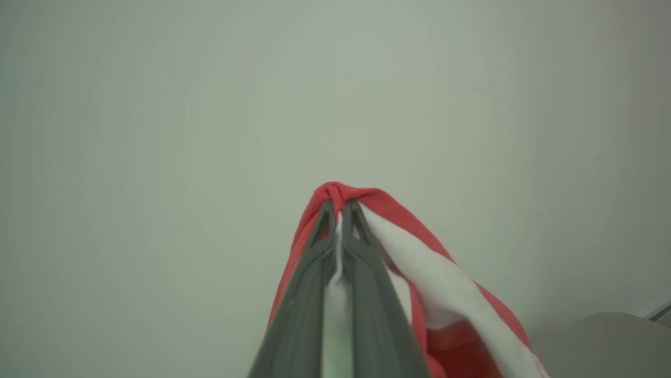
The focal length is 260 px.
From the lens, pixel (117, 287) is about 379 millimeters away.
The distance between the camera and pixel (491, 172) comes out to 529 millimeters.
As for pixel (545, 278) and pixel (317, 51), the farther away is pixel (545, 278).
A straight line from pixel (97, 318) to pixel (607, 334) would be 944 millimeters long.
